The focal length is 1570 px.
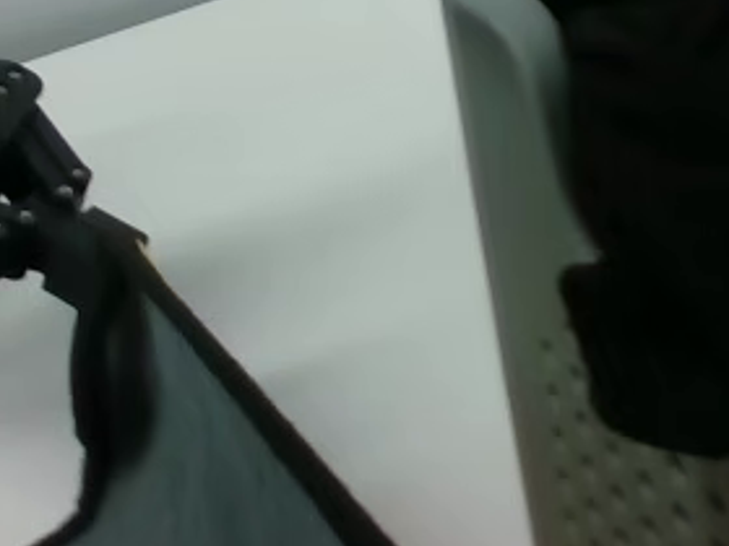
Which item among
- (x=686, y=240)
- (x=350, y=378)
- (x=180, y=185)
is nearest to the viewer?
(x=686, y=240)

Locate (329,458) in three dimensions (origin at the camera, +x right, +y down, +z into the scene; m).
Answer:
(-0.011, 0.060, 0.509)

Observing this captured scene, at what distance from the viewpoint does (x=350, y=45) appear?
2.643 feet

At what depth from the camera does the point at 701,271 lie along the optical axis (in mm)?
213

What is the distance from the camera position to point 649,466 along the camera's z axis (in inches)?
11.16

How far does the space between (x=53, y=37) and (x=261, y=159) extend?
20.8cm

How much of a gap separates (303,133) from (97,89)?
138 mm

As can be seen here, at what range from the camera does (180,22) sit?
87.1cm

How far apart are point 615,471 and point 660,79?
3.74 inches

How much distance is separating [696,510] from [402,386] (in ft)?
0.876

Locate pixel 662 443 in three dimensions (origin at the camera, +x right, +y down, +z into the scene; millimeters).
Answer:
(41, 23, 222)

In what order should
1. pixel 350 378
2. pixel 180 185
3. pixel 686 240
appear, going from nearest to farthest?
pixel 686 240 → pixel 350 378 → pixel 180 185

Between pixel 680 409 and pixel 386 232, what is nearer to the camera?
pixel 680 409

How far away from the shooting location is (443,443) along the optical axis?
1.661 feet

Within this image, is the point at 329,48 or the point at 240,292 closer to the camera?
the point at 240,292

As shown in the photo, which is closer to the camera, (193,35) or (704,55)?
(704,55)

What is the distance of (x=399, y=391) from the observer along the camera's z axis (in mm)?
536

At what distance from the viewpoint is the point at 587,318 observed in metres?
0.227

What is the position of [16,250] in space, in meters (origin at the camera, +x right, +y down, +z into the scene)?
(-0.094, -0.006, 0.422)

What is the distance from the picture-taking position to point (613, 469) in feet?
0.982

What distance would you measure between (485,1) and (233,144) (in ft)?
1.549

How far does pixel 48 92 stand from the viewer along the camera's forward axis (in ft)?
2.654

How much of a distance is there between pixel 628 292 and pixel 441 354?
0.330m
